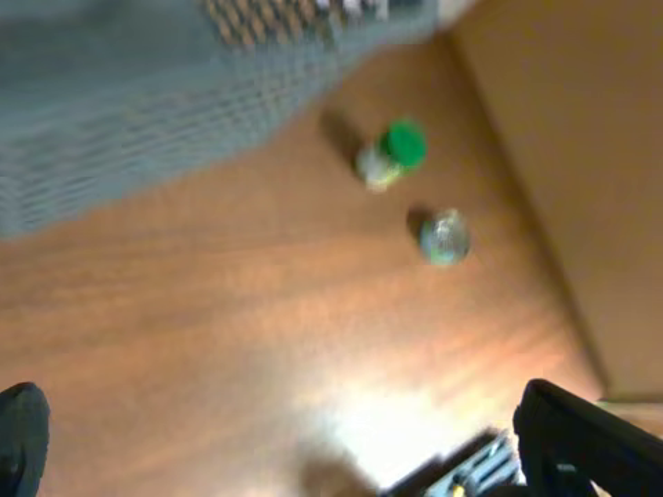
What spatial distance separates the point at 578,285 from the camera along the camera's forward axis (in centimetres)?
88.0

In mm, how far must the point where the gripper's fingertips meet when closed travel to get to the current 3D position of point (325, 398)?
446

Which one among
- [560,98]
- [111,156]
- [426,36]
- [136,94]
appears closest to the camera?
[136,94]

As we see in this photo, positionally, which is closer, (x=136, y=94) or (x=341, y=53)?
(x=136, y=94)

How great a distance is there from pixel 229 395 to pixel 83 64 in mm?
380

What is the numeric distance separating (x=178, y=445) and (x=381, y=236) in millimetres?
385

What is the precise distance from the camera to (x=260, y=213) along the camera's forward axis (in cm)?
55.3

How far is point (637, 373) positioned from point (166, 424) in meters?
0.811

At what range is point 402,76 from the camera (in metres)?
0.827

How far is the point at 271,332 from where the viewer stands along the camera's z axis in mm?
508

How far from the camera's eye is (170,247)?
47.4cm

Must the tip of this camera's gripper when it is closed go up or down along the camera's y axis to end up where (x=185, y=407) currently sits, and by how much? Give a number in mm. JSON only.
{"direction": "down", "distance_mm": 122}

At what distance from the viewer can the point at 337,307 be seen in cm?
57.2

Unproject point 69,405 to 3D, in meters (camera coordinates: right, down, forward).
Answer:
(-0.229, 0.137, 0.375)

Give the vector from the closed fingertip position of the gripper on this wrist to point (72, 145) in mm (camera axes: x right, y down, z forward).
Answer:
(-137, -92, 146)

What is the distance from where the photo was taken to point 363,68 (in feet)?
2.532

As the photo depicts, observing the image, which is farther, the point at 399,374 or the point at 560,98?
the point at 560,98

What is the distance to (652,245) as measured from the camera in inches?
30.50

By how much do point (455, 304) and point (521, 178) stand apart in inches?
14.79

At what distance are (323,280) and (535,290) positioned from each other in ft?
1.490

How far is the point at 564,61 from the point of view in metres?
0.823

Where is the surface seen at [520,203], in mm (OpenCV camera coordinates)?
(365, -87, 901)

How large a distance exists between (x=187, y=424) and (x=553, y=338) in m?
0.652

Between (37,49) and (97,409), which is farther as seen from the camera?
(37,49)

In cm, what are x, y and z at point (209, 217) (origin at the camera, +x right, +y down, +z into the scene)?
(-14.2, -3.6, 51.2)

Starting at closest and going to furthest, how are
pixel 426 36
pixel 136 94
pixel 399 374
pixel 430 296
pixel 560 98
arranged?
pixel 136 94, pixel 399 374, pixel 430 296, pixel 560 98, pixel 426 36

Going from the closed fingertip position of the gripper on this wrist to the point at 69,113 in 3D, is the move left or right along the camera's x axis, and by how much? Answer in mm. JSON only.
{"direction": "left", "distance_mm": 104}
